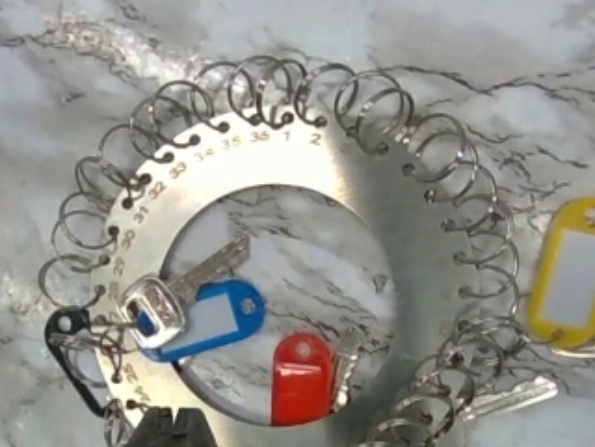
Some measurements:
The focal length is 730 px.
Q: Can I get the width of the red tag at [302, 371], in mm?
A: 21 mm
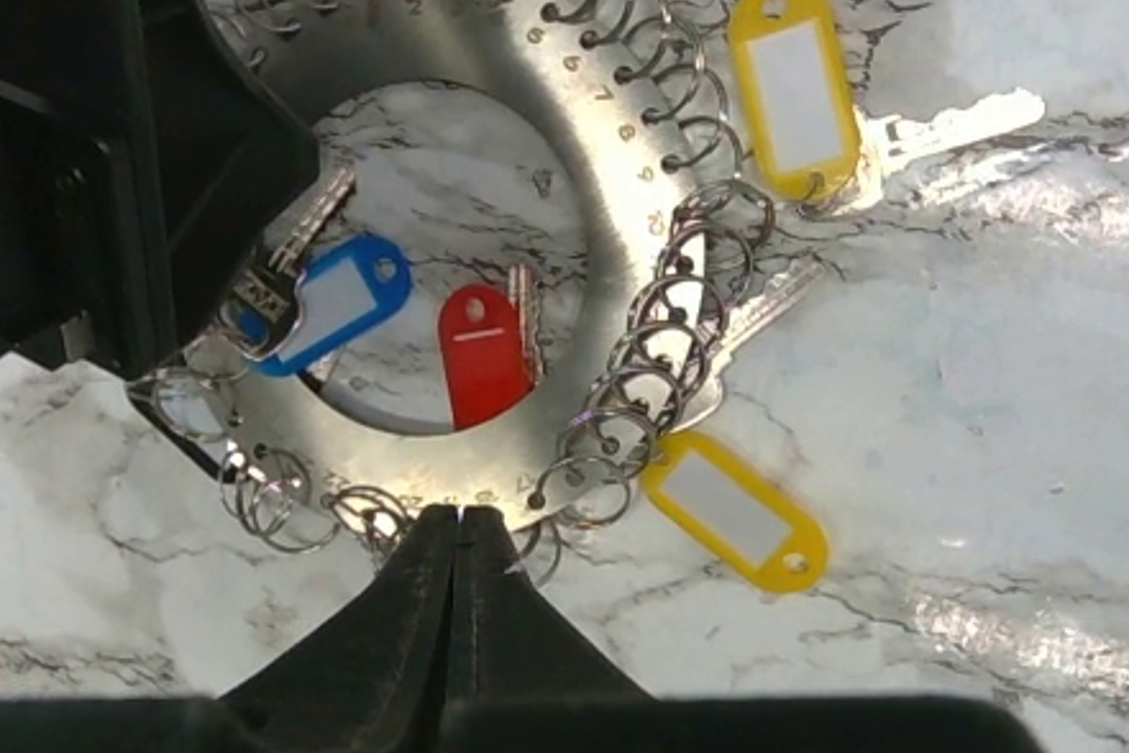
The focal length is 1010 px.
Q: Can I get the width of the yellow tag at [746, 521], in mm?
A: 22 mm
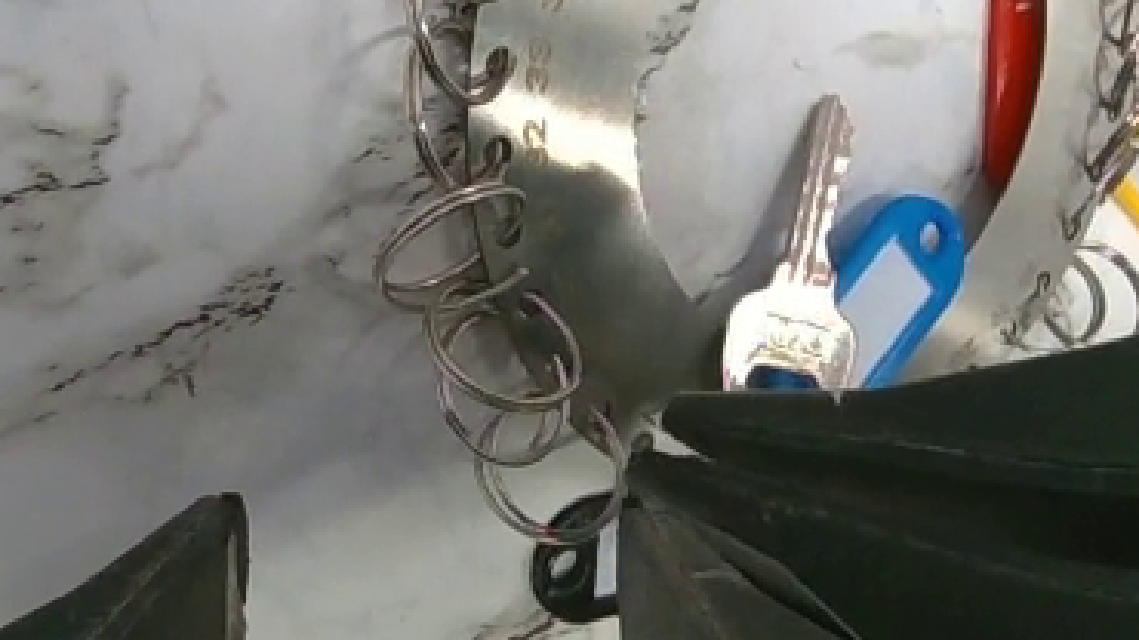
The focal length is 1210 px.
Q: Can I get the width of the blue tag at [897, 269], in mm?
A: 28 mm
